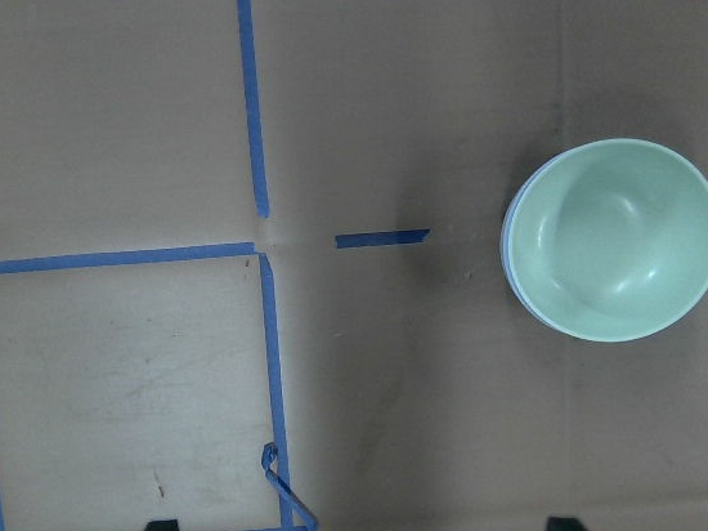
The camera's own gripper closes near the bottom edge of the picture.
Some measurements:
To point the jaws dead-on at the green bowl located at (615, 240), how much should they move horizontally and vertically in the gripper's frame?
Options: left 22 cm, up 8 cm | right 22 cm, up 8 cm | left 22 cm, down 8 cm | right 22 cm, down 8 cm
right 22 cm, up 8 cm
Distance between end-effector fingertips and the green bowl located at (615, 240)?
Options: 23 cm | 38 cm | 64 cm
38 cm
